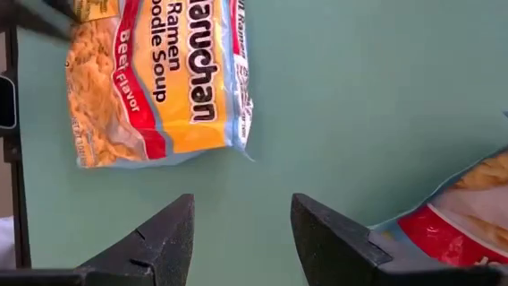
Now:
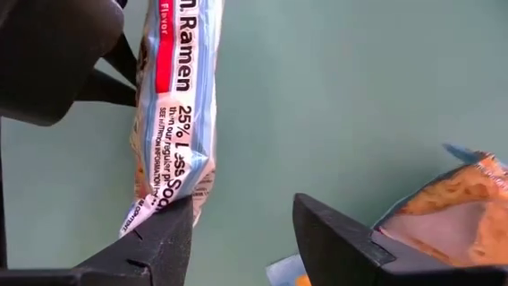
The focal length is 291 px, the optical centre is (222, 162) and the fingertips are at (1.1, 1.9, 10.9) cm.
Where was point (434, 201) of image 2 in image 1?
[495, 175]
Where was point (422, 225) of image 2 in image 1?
[481, 202]
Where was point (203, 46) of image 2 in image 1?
out of view
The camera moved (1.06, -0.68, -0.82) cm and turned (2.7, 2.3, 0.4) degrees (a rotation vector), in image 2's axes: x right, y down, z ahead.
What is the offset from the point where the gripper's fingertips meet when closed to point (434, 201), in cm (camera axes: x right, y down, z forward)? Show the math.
Match in image 1: (495, 175)
Lens distortion: small
Without the rotation = (495, 175) rotated by (-2.7, -2.3, -0.4) degrees = (475, 186)
Parallax in x = 475 - 434 = 41 px
Pixels from centre = 475 - 222 = 253 px
Depth = (focal length * move right - pixels from centre * move ahead) / parallax = (291 * 1.06 - 253 * (-0.82)) / 41 = (308.46 - (-207.46)) / 41 = 515.92 / 41 = 12.6 cm
Right of the camera = (x - centre x) * depth / focal length = (434 - 222) * 12.6 / 291 = 9.2 cm
Down from the camera = (y - centre y) * depth / focal length = (201 - 162) * 12.6 / 291 = 1.7 cm
From the fingertips = (right, down, depth) - fingertips = (9.2, 1.7, 12.6) - (1.1, 1.9, 10.9) = (8.1, -0.2, 1.7) cm
Is that point where the fingertips would close? no
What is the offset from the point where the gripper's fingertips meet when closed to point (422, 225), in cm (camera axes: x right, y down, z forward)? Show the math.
Match in image 1: (481, 202)
Lens distortion: small
Without the rotation = (481, 202) rotated by (-2.7, -2.3, -0.4) degrees = (463, 213)
Parallax in x = 463 - 422 = 41 px
Pixels from centre = 463 - 222 = 241 px
Depth = (focal length * move right - pixels from centre * move ahead) / parallax = (291 * 1.06 - 241 * (-0.82)) / 41 = (308.46 - (-197.62)) / 41 = 506.08 / 41 = 12.3 cm
Right of the camera = (x - centre x) * depth / focal length = (422 - 222) * 12.3 / 291 = 8.5 cm
Down from the camera = (y - centre y) * depth / focal length = (225 - 162) * 12.3 / 291 = 2.7 cm
From the fingertips = (right, down, depth) - fingertips = (8.5, 2.7, 12.3) - (1.1, 1.9, 10.9) = (7.4, 0.8, 1.4) cm
Is that point where the fingertips would close? no
